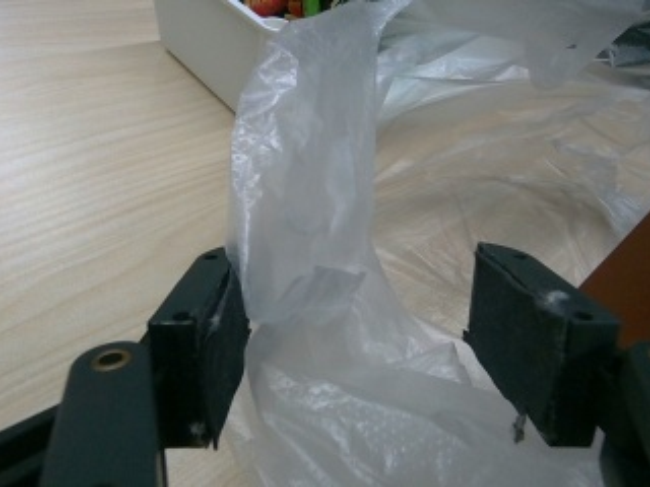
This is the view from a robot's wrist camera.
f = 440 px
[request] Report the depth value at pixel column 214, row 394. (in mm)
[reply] 76 millimeters.
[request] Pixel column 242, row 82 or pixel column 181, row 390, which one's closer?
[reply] Pixel column 181, row 390.
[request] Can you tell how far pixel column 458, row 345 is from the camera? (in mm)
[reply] 209 millimeters.
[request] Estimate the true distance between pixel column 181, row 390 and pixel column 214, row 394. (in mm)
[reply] 7 millimeters.
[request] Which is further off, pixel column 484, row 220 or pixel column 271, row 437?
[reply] Pixel column 484, row 220.
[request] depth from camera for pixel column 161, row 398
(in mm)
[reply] 71 millimeters.
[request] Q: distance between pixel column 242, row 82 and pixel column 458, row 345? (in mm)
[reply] 206 millimeters.
